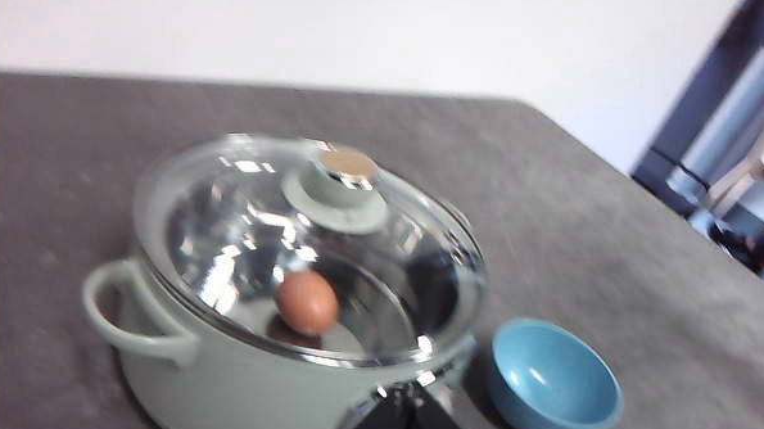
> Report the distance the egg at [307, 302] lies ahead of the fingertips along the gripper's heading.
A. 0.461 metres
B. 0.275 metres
B
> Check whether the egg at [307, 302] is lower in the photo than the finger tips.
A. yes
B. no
B
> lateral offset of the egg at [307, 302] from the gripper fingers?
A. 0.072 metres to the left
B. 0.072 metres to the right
A
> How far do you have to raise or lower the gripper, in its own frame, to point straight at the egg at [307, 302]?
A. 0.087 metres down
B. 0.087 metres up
A
